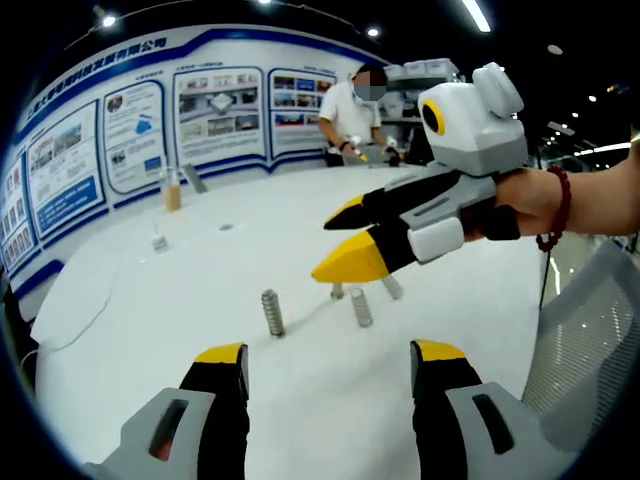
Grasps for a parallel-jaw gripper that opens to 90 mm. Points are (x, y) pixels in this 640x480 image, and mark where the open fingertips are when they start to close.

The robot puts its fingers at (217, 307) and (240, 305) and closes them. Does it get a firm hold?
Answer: No

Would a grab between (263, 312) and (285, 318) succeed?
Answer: Yes

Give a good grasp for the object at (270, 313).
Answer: [[256, 308], [293, 323]]

